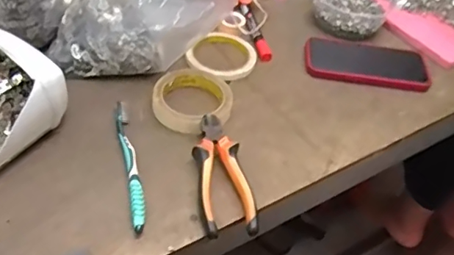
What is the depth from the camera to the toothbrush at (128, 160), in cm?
58.7
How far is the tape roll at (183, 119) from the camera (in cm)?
66.0
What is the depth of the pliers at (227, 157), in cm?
57.5
